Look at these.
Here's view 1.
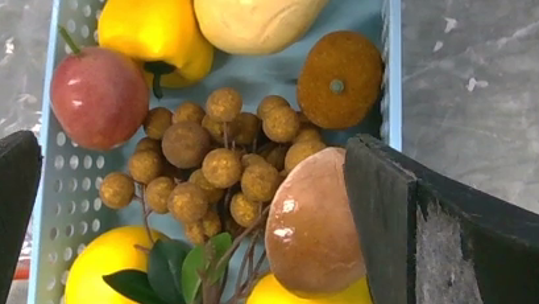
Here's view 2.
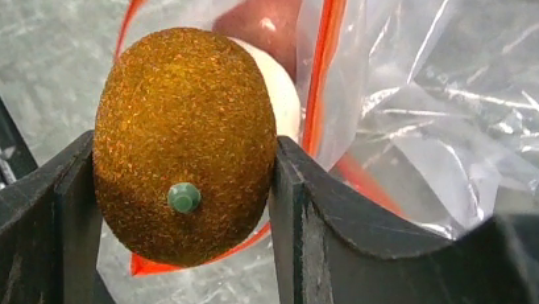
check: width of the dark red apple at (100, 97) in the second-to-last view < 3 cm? Nope
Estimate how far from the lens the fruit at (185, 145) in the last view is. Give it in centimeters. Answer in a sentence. I'd say 11.2 cm.
